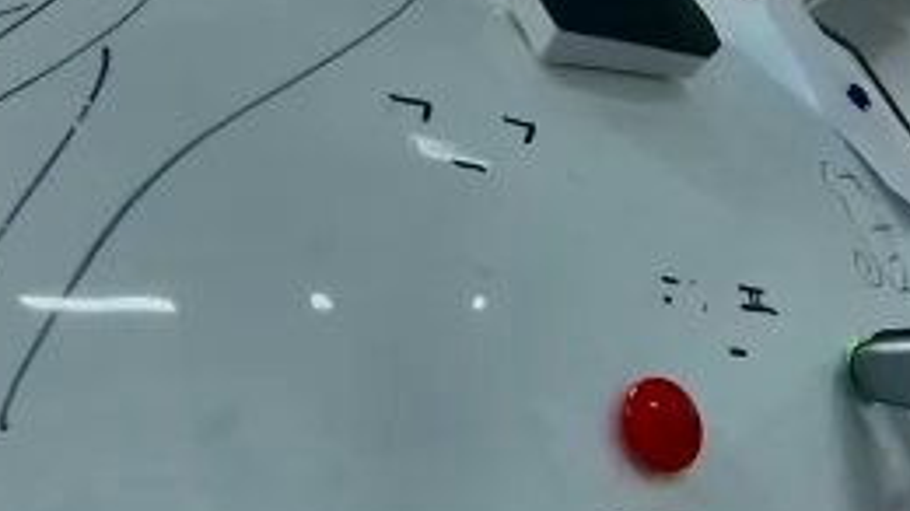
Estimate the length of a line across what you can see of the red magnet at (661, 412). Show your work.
Physical size ≈ 2.8 cm
Edge pixels: (661, 379), (661, 470)
Apparent size = 470 − 379 = 91 px
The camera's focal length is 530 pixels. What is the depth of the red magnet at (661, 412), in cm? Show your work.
Depth = focal length × physical size / apparent size = 530 × 2.8 / 91 = 16.3 cm
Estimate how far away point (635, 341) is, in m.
0.174
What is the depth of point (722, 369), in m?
0.184
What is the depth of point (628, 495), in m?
0.145
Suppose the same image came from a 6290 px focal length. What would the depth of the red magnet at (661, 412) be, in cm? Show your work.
Depth = focal length × physical size / apparent size = 6290 × 2.8 / 91 = 193.5 cm
